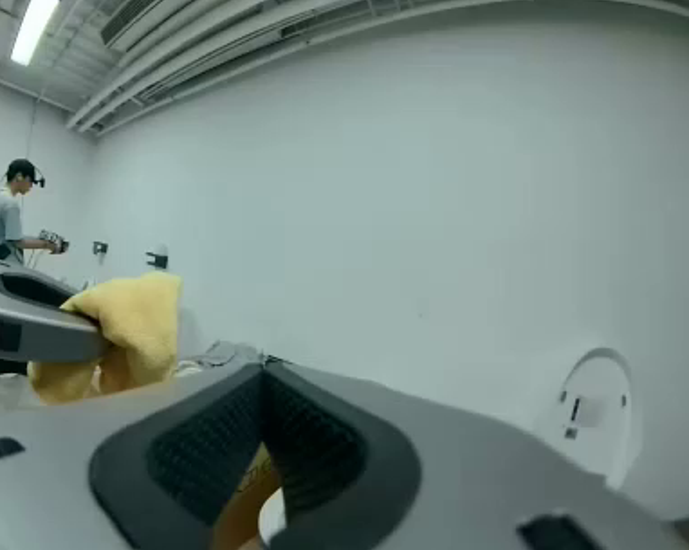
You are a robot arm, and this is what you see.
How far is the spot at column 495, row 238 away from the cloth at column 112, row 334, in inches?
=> Going straight from the spot at column 495, row 238 to the cloth at column 112, row 334 covers 47.5 inches.
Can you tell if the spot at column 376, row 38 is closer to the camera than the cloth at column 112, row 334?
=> no
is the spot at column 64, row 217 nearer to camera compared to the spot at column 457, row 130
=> no
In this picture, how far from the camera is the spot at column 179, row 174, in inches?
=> The camera sees the spot at column 179, row 174 at a depth of 65.6 inches.
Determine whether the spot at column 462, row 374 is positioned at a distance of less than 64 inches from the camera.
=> yes
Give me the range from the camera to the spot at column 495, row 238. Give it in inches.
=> From the viewpoint of this photo, the spot at column 495, row 238 is 42.1 inches away.
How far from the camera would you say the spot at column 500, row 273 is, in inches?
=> The depth of the spot at column 500, row 273 is 41.8 inches.
